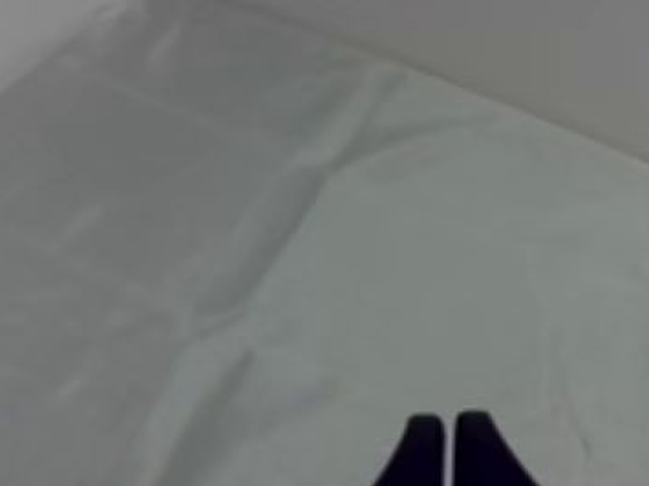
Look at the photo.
Prompt: Nearer to camera: the surface at [576, 187], or the surface at [106, 293]?
(1) the surface at [106, 293]
(2) the surface at [576, 187]
Response: 1

Prompt: Say how much deeper the surface at [161, 174] sits than the surface at [357, 399].
(1) 20.3 cm
(2) 11.3 cm
Response: 2

Prompt: How far from the camera would you say the surface at [560, 368] is?
(1) 39.9 cm
(2) 58.5 cm
Response: 1

Prompt: Depth estimate for the surface at [194, 249], please.
(1) 41.8 cm
(2) 22.1 cm
Response: 1

Prompt: I want to know how far the surface at [576, 187] is from the surface at [223, 152].
(1) 13.7 cm
(2) 29.1 cm
(3) 131.9 cm
(4) 61.9 cm
Response: 2

Prompt: How much distance separates the camera from the surface at [223, 152]?
(1) 49.9 cm
(2) 31.1 cm
(3) 19.4 cm
(4) 80.1 cm
Response: 1

